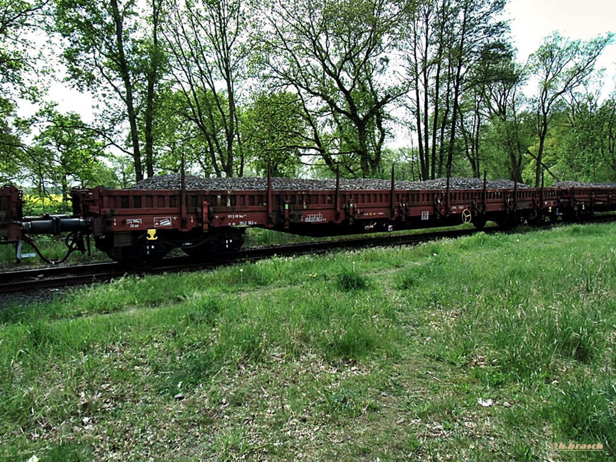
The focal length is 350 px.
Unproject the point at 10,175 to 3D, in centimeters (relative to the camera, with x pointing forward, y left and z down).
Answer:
(1502, 1272, -235)

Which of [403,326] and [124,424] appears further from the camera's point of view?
[403,326]

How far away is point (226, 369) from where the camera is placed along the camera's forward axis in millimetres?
3512

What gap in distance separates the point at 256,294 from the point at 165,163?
18.1m

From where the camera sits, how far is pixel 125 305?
551cm

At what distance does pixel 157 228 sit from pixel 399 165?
54.9 m

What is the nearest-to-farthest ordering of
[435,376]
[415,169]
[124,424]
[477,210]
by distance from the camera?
[124,424] → [435,376] → [477,210] → [415,169]

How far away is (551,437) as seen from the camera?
7.86 ft

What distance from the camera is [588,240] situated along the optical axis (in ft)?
35.7

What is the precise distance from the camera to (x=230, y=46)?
22297mm

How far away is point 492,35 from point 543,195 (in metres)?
14.4

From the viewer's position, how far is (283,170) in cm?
2516

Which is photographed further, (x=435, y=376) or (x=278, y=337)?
(x=278, y=337)

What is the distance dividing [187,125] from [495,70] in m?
23.2

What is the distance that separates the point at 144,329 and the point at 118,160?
3346 cm

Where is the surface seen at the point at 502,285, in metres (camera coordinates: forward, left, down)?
(5.61, -3.10, 0.87)

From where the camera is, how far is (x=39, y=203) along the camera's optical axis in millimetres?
14469

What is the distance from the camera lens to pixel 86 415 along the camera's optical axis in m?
2.87

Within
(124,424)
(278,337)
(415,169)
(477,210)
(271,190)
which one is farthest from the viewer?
(415,169)

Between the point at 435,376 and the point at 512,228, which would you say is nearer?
the point at 435,376

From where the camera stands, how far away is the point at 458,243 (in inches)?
421

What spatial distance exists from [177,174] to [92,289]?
495cm

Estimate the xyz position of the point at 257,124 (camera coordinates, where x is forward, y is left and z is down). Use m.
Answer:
(23.09, 3.30, -7.02)
